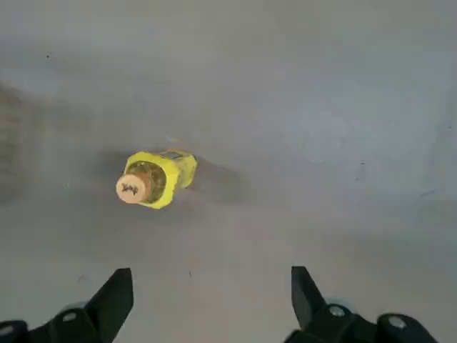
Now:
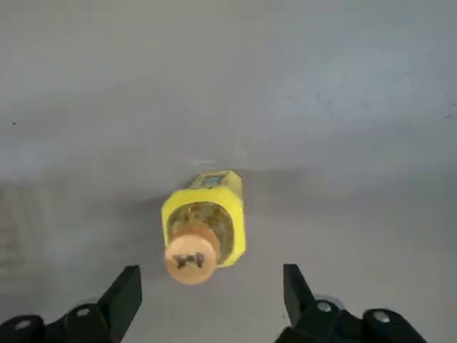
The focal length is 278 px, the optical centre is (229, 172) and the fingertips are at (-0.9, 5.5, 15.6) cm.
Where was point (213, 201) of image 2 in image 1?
[160, 165]
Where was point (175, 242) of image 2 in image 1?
[127, 176]
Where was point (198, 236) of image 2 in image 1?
[140, 179]
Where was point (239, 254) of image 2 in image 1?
[163, 204]
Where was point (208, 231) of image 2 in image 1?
[147, 179]
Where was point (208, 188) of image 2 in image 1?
[162, 157]
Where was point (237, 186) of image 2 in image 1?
[187, 166]
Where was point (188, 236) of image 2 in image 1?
[135, 176]
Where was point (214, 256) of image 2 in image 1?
[143, 193]
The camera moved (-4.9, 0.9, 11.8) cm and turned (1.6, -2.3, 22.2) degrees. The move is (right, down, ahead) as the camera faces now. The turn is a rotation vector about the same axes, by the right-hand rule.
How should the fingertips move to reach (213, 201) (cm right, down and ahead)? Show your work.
In image 1: (160, 165)
Lens distortion: small
Corrected for the turn = (160, 165) rotated by (-1.6, 2.3, -22.2) degrees = (175, 197)
Shift in x = 175 - 213 = -38 px
Pixels from centre = 175 - 229 = -54 px
Depth = (focal length × move right - pixels from centre × move ahead) / shift = (278 × (-4.9) - (-54) × 11.8) / (-38) = (-1362.2 - (-637.2)) / (-38) = -725 / (-38) = 19.1 cm
Right of the camera = (x - centre x) × depth / focal length = (213 - 229) × 19.1 / 278 = -1.1 cm
Down from the camera = (y - centre y) × depth / focal length = (201 - 172) × 19.1 / 278 = 2.0 cm
From the fingertips = (right, down, depth) - fingertips = (-1.1, 2.0, 19.1) - (-0.9, 5.5, 15.6) = (-0.2, -3.5, 3.5) cm
Between the fingers? no
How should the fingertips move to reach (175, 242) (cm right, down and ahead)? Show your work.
In image 1: (127, 176)
Lens distortion: small
Corrected for the turn = (127, 176) rotated by (-1.6, 2.3, -22.2) degrees = (149, 219)
Shift in x = 149 - 175 = -26 px
Pixels from centre = 149 - 229 = -80 px
Depth = (focal length × move right - pixels from centre × move ahead) / shift = (278 × (-4.9) - (-80) × 11.8) / (-26) = (-1362.2 - (-944)) / (-26) = -418.2 / (-26) = 16.1 cm
Right of the camera = (x - centre x) × depth / focal length = (175 - 229) × 16.1 / 278 = -3.1 cm
Down from the camera = (y - centre y) × depth / focal length = (242 - 172) × 16.1 / 278 = 4.1 cm
From the fingertips = (right, down, depth) - fingertips = (-3.1, 4.1, 16.1) - (-0.9, 5.5, 15.6) = (-2.2, -1.4, 0.5) cm
Between the fingers? maybe
